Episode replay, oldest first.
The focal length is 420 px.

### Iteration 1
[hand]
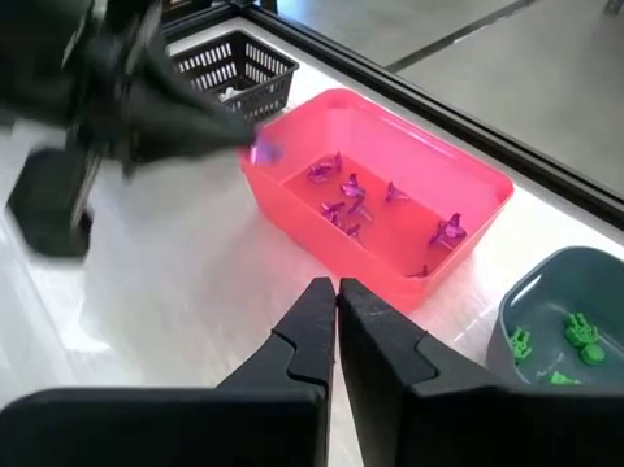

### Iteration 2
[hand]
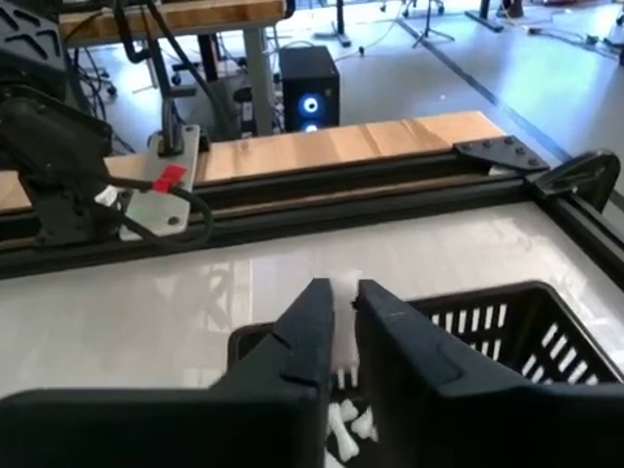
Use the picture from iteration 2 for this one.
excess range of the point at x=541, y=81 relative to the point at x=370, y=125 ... 2.19 m.
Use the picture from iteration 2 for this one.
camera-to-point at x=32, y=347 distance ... 0.26 m.
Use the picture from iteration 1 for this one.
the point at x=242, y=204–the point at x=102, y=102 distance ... 0.19 m.
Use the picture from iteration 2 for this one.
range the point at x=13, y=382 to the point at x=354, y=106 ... 2.48 m.
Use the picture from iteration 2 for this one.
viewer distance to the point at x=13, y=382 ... 0.24 m.
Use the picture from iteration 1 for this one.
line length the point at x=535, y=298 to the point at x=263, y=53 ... 0.36 m.
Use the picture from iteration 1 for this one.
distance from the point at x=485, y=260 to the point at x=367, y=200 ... 0.11 m.
